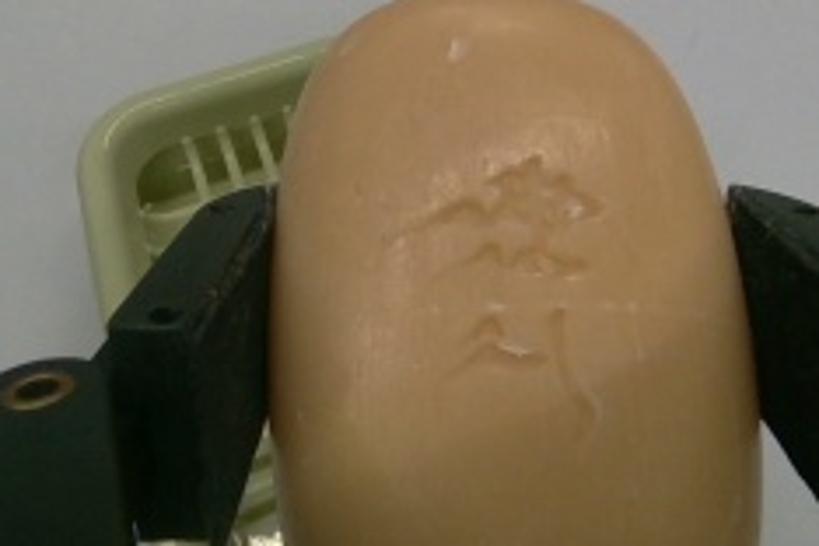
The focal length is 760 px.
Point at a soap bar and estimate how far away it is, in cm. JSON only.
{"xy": [512, 411], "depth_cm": 7.3}
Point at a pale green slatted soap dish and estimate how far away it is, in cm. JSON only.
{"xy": [183, 145], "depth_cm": 18.8}
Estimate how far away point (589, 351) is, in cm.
7.5
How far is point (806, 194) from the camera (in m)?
0.205
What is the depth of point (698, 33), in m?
0.231
